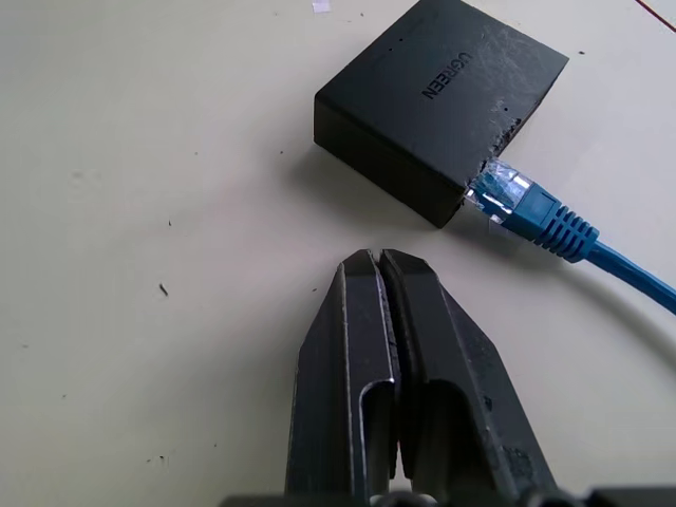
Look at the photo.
Q: What's the z-distance of point x=325, y=112 from the camera? A rough figure will do. Don't use digits.
A: Eleven centimetres
Q: Let me know the depth of point x=616, y=280. A rough figure will do. Don't use digits.
A: Eleven centimetres
Q: Tell me how far into the scene point x=466, y=40 sits, measured from the camera. A rough figure will do. Don't use digits.
A: Twelve centimetres
Q: Depth of the small black box near x=439, y=89 from the viewer? A rough figure will do. Don't use digits.
A: Eleven centimetres
